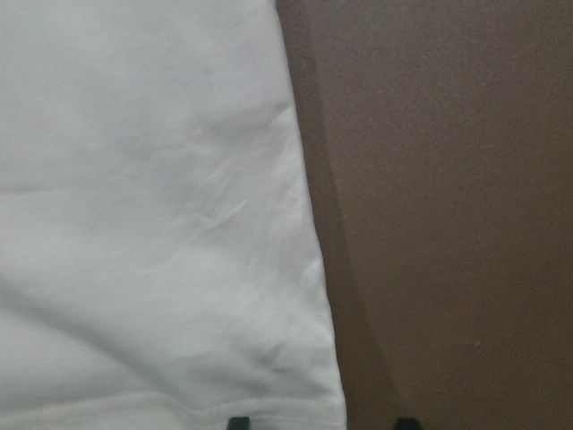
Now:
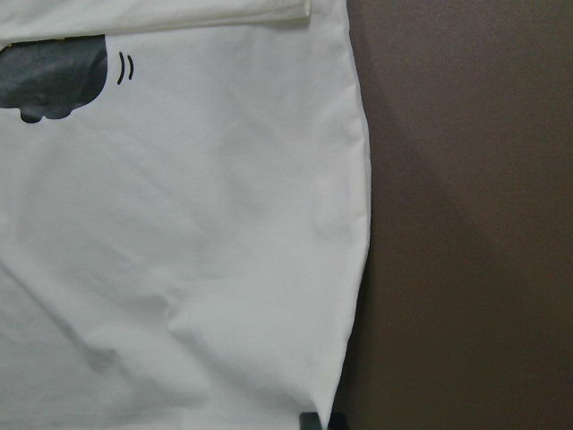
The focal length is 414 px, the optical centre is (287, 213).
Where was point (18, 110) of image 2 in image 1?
out of view
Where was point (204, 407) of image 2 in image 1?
out of view
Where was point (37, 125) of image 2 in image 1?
out of view
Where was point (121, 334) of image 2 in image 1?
out of view
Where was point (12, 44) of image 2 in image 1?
out of view
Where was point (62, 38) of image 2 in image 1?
out of view
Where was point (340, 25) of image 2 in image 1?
out of view
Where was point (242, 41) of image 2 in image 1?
out of view
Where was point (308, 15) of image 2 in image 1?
out of view
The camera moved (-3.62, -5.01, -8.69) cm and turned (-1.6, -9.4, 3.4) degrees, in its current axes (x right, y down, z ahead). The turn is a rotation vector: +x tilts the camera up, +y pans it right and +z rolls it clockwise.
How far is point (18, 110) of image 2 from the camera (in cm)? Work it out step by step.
Same point in image 1: out of view, so can't triangulate
Depth ≈ 32.5 cm
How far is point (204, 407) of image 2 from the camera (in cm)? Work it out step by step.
Same point in image 1: out of view, so can't triangulate
Depth ≈ 26.7 cm
